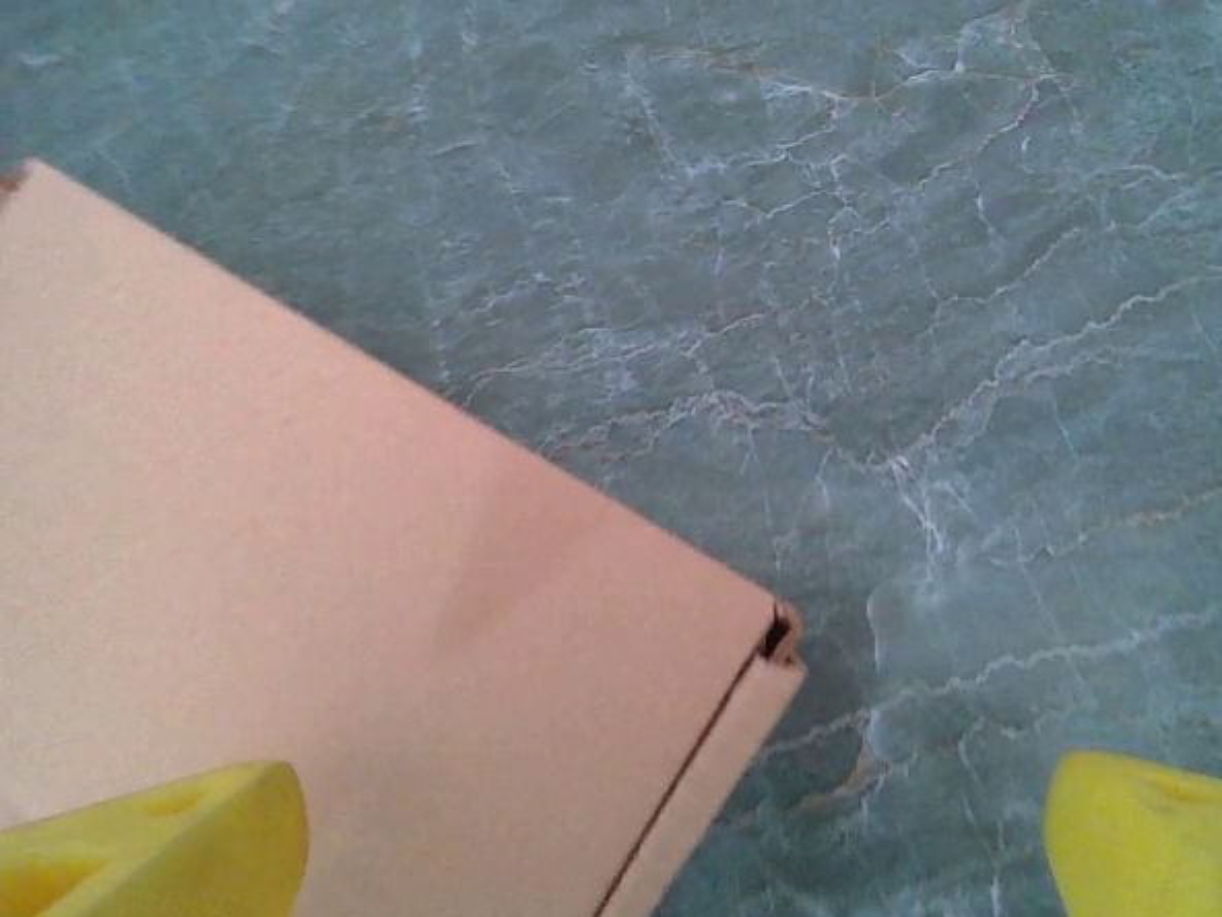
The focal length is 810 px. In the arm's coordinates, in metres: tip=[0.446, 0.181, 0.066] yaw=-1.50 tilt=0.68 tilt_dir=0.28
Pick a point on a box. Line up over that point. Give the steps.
Box: pixel (273, 556)
Going straight down, the gripper lands at: (677, 787)
Error right in the image ≈ -0.057 m
Error up in the image ≈ 0.029 m
Image right, in the arm's axes = (cos(yaw), sin(yaw)) = (cos(-1.50), sin(-1.50)) = (0.071, -0.997)
Image up, in the arm's axes = (-sin(yaw), cos(yaw)) = (0.997, 0.071)
Move = error right × image right + error up × image up = -0.057 × (0.071, -0.997) + 0.029 × (0.997, 0.071) = (0.025, 0.059) m
Goal = tip + move = (0.446, 0.181) + (0.025, 0.059) = (0.471, 0.240) m
Distance to move = √(0.025² + 0.059²) = 0.064 m
Lined up to begin with (within 0.02 m)? 0.064 ≥ 0.02, so no
